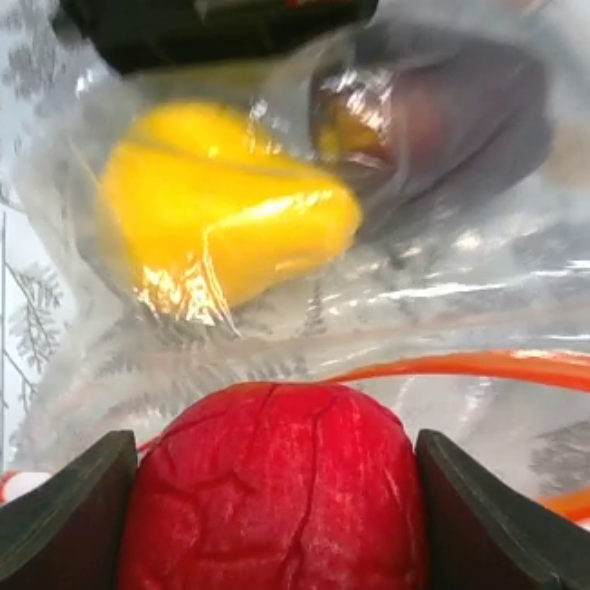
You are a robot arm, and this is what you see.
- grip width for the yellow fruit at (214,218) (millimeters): 76
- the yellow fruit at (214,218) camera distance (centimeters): 23.2
